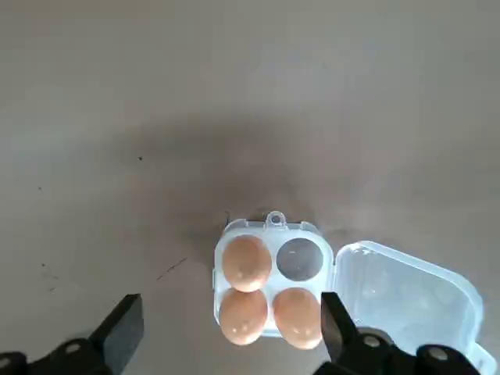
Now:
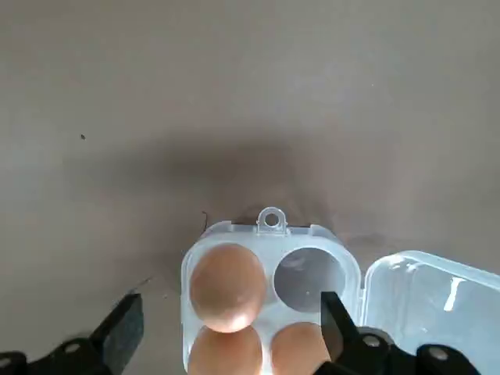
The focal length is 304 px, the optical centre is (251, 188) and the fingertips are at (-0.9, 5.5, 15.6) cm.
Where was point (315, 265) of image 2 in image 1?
[303, 249]
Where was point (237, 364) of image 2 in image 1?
[251, 314]
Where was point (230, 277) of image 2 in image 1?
[248, 257]
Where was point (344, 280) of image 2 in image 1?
[322, 260]
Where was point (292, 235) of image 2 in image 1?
[289, 229]
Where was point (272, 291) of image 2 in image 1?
[275, 267]
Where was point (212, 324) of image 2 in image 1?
[236, 286]
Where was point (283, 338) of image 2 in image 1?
[281, 298]
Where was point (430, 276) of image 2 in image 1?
[378, 258]
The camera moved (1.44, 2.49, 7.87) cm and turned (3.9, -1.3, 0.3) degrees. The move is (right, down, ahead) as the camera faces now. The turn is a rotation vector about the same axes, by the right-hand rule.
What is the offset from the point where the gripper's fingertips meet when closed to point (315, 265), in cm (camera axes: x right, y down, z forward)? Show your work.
In image 1: (303, 249)
Lens distortion: small
Corrected for the turn = (303, 249) rotated by (-3.9, 1.3, -0.3) degrees = (311, 271)
Disparity in y = 271 − 265 = 6 px, too small to triangulate
Depth ≈ 17.8 cm
Right of the camera = (x − centre x) × depth ÷ focal length = (315 − 251) × 17.8 ÷ 304 = 3.7 cm
Down from the camera = (y − centre y) × depth ÷ focal length = (265 − 188) × 17.8 ÷ 304 = 4.5 cm
Offset = (right, down, depth) − fingertips = (3.7, 4.5, 17.8) − (-0.9, 5.5, 15.6) = (4.6, -1.0, 2.2) cm
Is that point where the fingertips would close? no
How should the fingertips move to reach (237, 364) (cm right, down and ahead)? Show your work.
In image 1: (251, 314)
Lens distortion: small
Corrected for the turn = (251, 314) rotated by (-3.9, 1.3, -0.3) degrees = (259, 339)
Disparity in y = 339 − 364 = -25 px
Pixels from centre = 339 − 188 = 151 px
Depth = (focal length × move down − pixels from centre × move ahead) ÷ disparity = (304 × 2.49 − 151 × 7.87) ÷ (-25) = (756.96 − 1188.37) ÷ (-25) = -431.41 ÷ (-25) = 17.3 cm
Right of the camera = (x − centre x) × depth ÷ focal length = (237 − 251) × 17.3 ÷ 304 = -0.8 cm
Down from the camera = (y − centre y) × depth ÷ focal length = (364 − 188) × 17.3 ÷ 304 = 10.0 cm
Offset = (right, down, depth) − fingertips = (-0.8, 10.0, 17.3) − (-0.9, 5.5, 15.6) = (0.1, 4.5, 1.7) cm
Is that point where the fingertips would close? no
